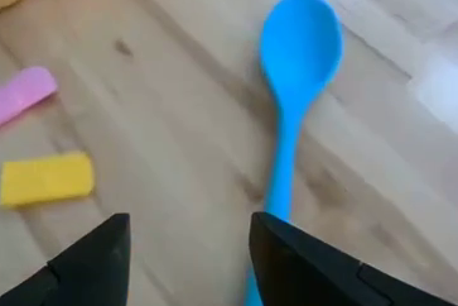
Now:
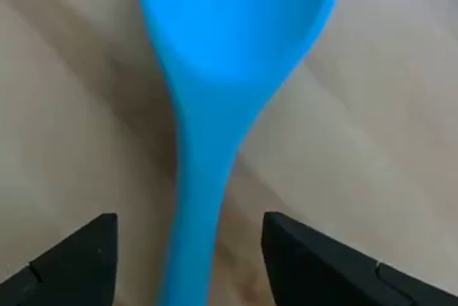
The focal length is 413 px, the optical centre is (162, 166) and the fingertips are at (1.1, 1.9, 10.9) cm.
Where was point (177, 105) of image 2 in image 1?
[276, 97]
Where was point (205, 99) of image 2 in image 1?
[287, 92]
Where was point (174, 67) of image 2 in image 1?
[274, 81]
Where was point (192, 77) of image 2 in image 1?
[282, 84]
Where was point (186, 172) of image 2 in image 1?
[281, 126]
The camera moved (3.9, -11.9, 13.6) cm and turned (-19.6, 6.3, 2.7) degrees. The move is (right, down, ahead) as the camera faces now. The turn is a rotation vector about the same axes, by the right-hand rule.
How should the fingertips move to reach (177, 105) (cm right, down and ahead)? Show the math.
In image 1: (276, 97)
Lens distortion: small
Without the rotation = (276, 97) rotated by (19.6, -6.3, -2.7) degrees = (232, -65)
Parallax in y = -65 - 105 = -170 px
Pixels from centre = -65 - 166 = -231 px
Depth = (focal length * move down - pixels from centre * move ahead) / parallax = (413 * (-11.9) - (-231) * 13.6) / (-170) = (-4914.7 - (-3141.6)) / (-170) = -1773.1 / (-170) = 10.4 cm
Right of the camera = (x - centre x) * depth / focal length = (177 - 162) * 10.4 / 413 = 0.4 cm
Down from the camera = (y - centre y) * depth / focal length = (105 - 166) * 10.4 / 413 = -1.5 cm
From the fingertips = (right, down, depth) - fingertips = (0.4, -1.5, 10.4) - (1.1, 1.9, 10.9) = (-0.7, -3.4, -0.5) cm
Is that point where the fingertips would close? no
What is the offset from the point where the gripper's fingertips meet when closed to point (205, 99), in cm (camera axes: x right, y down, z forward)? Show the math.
In image 1: (287, 92)
Lens distortion: small
Without the rotation = (287, 92) rotated by (19.6, -6.3, -2.7) degrees = (244, -71)
Parallax in y = -71 - 99 = -170 px
Pixels from centre = -71 - 166 = -237 px
Depth = (focal length * move down - pixels from centre * move ahead) / parallax = (413 * (-11.9) - (-237) * 13.6) / (-170) = (-4914.7 - (-3223.2)) / (-170) = -1691.5 / (-170) = 9.9 cm
Right of the camera = (x - centre x) * depth / focal length = (205 - 162) * 9.9 / 413 = 1.0 cm
Down from the camera = (y - centre y) * depth / focal length = (99 - 166) * 9.9 / 413 = -1.6 cm
From the fingertips = (right, down, depth) - fingertips = (1.0, -1.6, 9.9) - (1.1, 1.9, 10.9) = (-0.1, -3.5, -1.0) cm
Is that point where the fingertips would close? no
